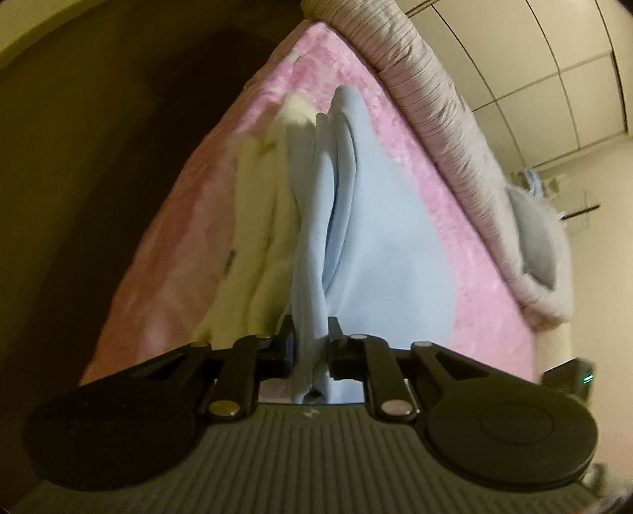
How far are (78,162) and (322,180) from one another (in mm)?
733

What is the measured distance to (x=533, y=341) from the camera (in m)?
1.363

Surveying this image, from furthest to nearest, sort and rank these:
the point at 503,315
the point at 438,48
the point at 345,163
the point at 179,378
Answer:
the point at 438,48
the point at 503,315
the point at 345,163
the point at 179,378

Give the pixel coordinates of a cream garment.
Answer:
(253, 205)

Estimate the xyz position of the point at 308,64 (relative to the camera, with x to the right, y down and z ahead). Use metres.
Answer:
(-0.005, -0.285, 0.370)

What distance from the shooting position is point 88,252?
536mm

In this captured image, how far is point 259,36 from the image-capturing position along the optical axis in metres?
1.071

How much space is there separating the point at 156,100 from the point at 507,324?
148.9cm

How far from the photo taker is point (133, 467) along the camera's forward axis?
3.7 cm

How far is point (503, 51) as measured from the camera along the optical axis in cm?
125.0

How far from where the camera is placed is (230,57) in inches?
36.65

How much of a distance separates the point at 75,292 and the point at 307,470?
27.84 inches

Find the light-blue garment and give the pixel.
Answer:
[380,244]

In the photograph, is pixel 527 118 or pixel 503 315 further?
pixel 527 118

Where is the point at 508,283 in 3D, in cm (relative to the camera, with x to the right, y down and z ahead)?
(79.9, 11.6, 98.9)

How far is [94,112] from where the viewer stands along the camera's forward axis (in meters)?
0.569

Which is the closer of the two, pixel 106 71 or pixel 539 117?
pixel 106 71

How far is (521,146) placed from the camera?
1.804 metres

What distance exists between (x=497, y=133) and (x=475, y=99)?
0.358 meters
